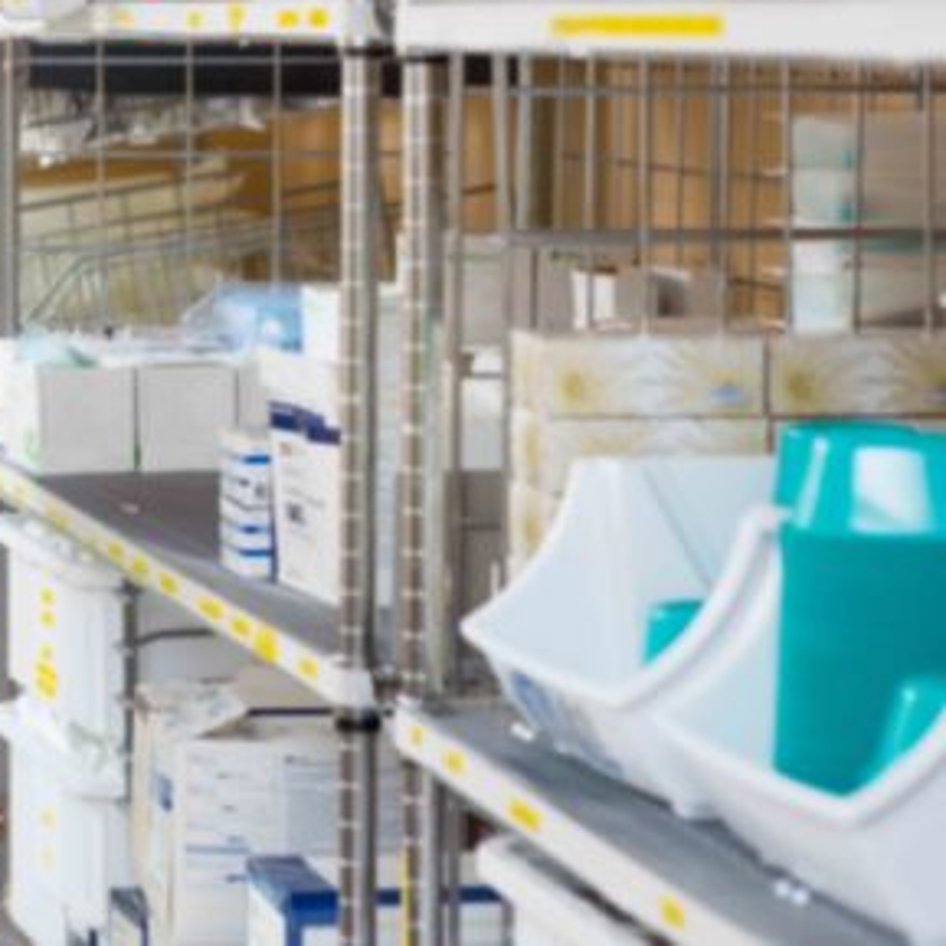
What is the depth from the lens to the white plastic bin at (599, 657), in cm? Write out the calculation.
Edges: (683, 455), (685, 815)
True span across the view ~ 22.6 cm
Span in pixels = sqrt((685 - 683)**2 + (815 - 455)**2) = 360 px
Focal length ~ 3040 px
Depth = focal length * true span / span in pixels = 3040 * 22.6 / 360 = 190.8 cm
